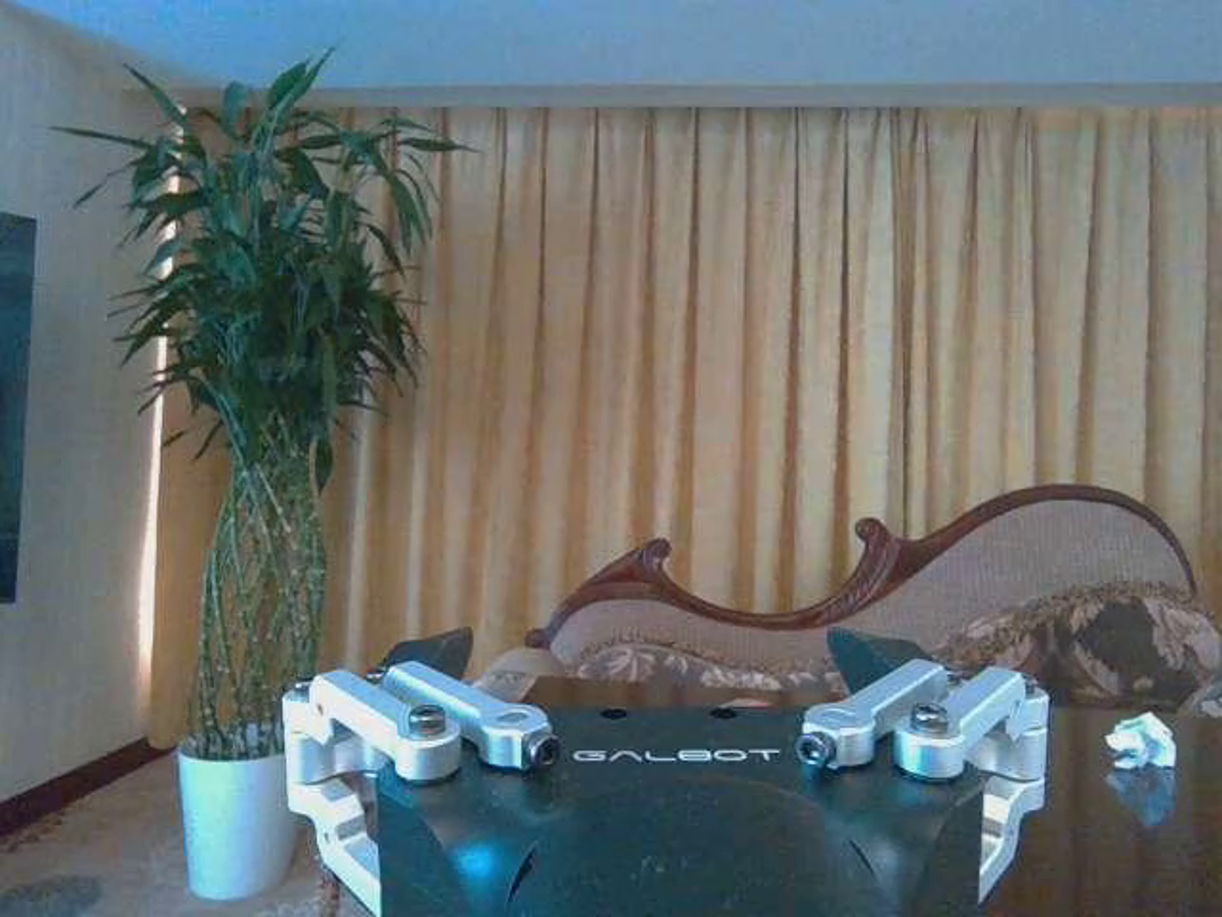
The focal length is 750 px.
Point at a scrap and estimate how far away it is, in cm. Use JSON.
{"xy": [1144, 738], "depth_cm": 62.5}
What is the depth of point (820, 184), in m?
2.520
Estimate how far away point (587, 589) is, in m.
2.010
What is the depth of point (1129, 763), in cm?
62.0
